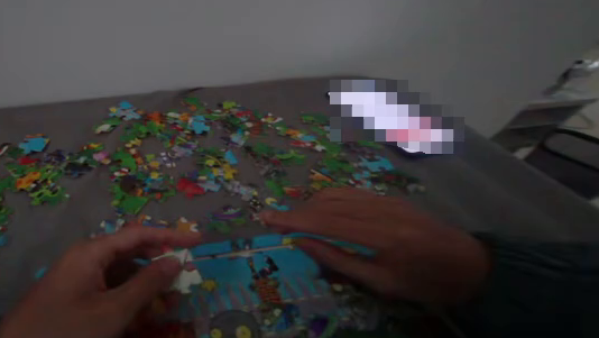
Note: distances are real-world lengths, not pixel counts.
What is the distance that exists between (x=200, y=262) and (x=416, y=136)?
349mm

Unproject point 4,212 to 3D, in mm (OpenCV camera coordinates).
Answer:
(-258, 62, 278)

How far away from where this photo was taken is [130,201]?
1.089ft

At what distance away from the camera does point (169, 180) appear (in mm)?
362

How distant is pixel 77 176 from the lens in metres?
0.33

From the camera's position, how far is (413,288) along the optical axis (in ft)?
0.91

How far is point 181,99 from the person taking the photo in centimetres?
46.6

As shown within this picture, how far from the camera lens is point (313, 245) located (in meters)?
0.29

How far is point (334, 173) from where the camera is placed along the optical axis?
1.428 feet

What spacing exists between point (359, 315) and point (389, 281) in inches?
2.63

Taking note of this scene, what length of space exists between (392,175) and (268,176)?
131mm

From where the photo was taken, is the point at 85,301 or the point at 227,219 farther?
the point at 227,219

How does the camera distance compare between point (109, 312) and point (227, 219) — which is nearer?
point (109, 312)

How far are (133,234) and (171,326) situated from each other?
0.331 feet

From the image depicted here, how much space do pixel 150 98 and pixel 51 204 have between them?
0.759ft

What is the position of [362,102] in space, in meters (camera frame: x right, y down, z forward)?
(0.083, -0.121, 0.538)

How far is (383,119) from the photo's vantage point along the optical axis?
21.33 inches

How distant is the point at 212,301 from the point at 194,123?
0.822ft

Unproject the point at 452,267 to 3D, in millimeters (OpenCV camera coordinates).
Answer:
(77, 69, 267)

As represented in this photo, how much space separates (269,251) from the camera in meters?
0.34
